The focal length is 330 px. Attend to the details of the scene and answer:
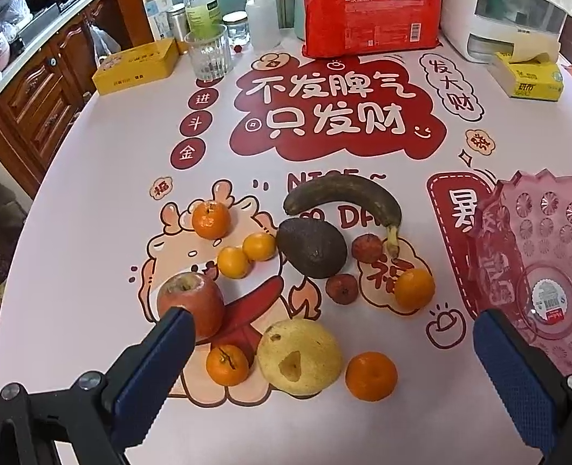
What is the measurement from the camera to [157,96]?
55.9cm

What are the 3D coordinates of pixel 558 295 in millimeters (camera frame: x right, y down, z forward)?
(309, 78, 283)

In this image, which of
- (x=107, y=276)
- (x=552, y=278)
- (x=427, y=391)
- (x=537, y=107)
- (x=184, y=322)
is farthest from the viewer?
(x=537, y=107)

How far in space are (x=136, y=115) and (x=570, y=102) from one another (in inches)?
34.31

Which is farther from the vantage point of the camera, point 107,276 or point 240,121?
point 240,121

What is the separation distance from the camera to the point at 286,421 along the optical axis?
27.2 centimetres

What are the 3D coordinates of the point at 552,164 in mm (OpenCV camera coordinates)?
(411, -102, 385)

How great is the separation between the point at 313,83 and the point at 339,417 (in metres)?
0.494

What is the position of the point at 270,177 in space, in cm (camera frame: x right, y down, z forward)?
(-2.1, -6.9, 42.1)

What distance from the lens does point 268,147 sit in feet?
1.480

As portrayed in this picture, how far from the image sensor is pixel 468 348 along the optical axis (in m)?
0.282

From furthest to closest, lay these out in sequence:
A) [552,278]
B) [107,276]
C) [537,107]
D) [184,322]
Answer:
[537,107]
[107,276]
[552,278]
[184,322]

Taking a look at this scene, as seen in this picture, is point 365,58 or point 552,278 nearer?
point 552,278

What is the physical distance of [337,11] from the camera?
18.88 inches

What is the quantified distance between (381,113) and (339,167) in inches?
5.23

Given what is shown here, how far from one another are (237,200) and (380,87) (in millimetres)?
314

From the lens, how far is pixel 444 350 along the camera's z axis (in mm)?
286

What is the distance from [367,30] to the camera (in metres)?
0.515

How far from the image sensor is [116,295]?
356 mm

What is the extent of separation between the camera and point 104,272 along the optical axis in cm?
37.5

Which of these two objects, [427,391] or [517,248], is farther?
[517,248]

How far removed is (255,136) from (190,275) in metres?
0.240
